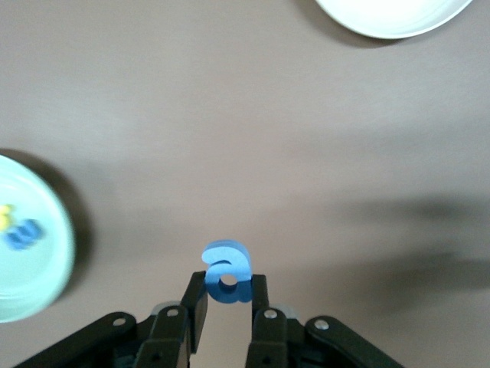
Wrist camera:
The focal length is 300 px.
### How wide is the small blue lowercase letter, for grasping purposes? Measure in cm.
roughly 2.3 cm

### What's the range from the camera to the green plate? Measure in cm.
Approximately 34.8 cm.

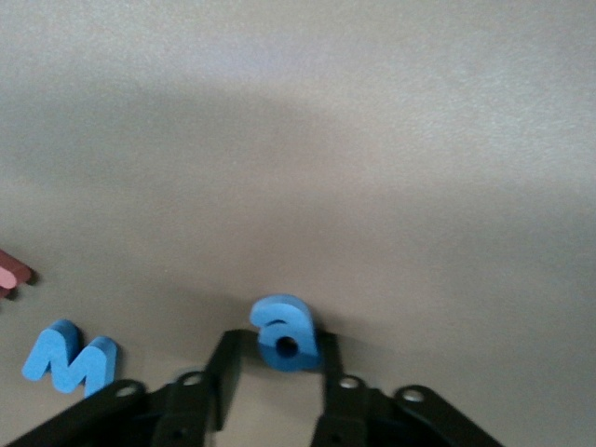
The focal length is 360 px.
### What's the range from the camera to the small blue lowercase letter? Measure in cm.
Approximately 14.5 cm.

